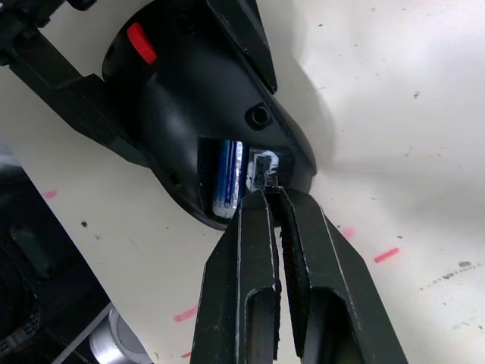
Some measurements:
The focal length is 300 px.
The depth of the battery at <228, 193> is 121 millimetres.
